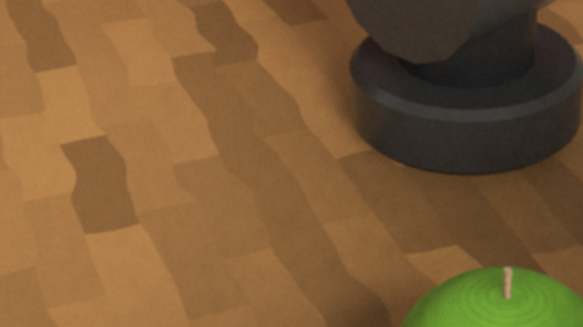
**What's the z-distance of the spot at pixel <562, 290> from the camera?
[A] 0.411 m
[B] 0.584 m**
[A] 0.411 m

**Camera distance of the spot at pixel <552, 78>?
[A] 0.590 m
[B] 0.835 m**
[A] 0.590 m

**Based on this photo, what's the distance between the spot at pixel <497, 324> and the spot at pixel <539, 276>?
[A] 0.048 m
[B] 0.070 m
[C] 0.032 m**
[C] 0.032 m

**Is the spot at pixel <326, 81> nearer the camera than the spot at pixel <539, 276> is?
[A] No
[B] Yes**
[A] No

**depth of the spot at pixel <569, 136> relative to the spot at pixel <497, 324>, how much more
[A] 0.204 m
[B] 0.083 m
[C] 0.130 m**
[A] 0.204 m

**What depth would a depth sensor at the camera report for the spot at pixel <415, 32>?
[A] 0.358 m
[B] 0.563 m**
[B] 0.563 m

